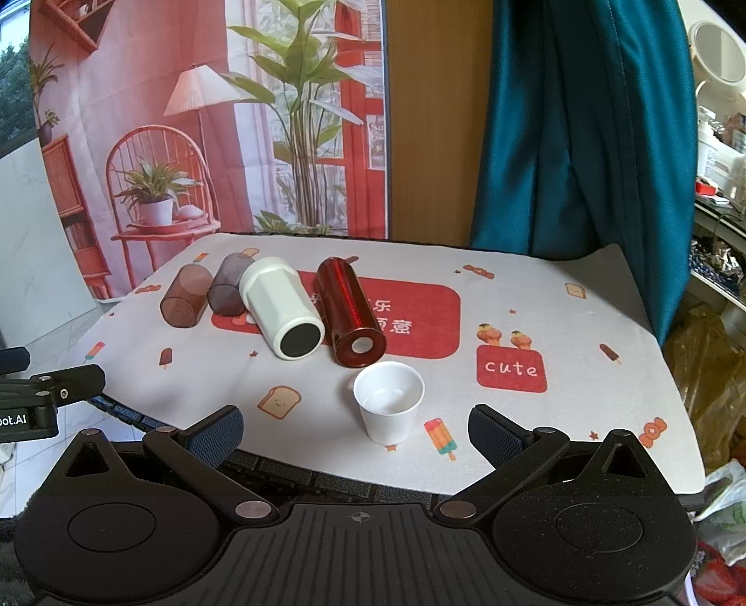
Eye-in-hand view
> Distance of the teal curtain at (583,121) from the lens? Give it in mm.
About 379 mm
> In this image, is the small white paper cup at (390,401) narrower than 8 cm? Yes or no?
Yes
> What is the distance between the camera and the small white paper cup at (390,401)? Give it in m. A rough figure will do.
About 0.35 m
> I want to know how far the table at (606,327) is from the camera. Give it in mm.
About 463 mm
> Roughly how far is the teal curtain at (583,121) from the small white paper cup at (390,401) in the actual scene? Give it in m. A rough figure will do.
About 0.50 m
